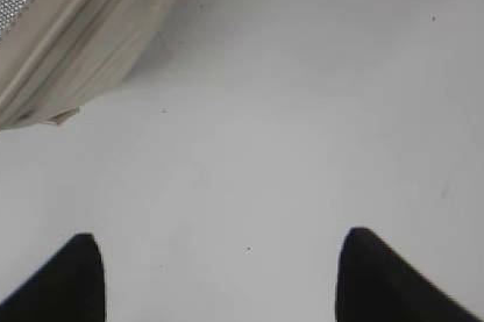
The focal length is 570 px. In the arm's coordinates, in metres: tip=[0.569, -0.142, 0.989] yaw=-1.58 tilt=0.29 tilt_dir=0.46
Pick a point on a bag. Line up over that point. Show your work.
Bag: pixel (0, 12)
Spot straight below the gripper: (262, 143)
Offset right in the picture ≈ -0.080 m
Offset up in the picture ≈ 0.060 m
Picture right, in the arm's axes = (cos(yaw), sin(yaw)) = (cos(-1.58), sin(-1.58)) = (-0.009, -1.000)
Picture up, in the arm's axes = (-sin(yaw), cos(yaw)) = (1.000, -0.009)
Move = offset right × picture right + offset up × picture up = -0.080 × (-0.009, -1.000) + 0.060 × (1.000, -0.009) = (0.061, 0.079) m
Goal = tip + move = (0.569, -0.142) + (0.061, 0.079) = (0.630, -0.063) m
Distance to move = √(0.061² + 0.079²) = 0.100 m
Lined up already (within 0.02 m)? 0.100 ≥ 0.02, so no
